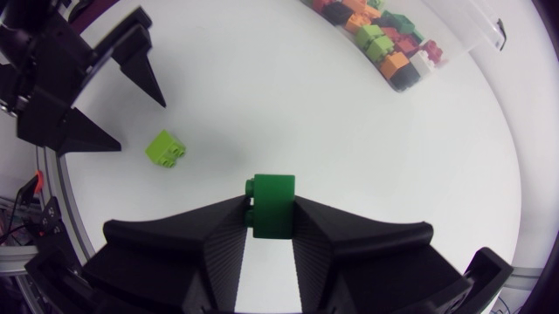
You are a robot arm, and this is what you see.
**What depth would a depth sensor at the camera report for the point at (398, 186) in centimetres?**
19.9

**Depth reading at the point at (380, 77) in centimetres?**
23.4

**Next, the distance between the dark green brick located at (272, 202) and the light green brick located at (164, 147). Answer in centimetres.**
13.2

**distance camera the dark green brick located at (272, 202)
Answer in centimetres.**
9.2

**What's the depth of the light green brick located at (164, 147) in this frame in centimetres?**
17.1

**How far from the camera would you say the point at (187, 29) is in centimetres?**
24.8

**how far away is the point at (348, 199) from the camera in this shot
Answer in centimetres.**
19.6

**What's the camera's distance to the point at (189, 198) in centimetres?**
19.2

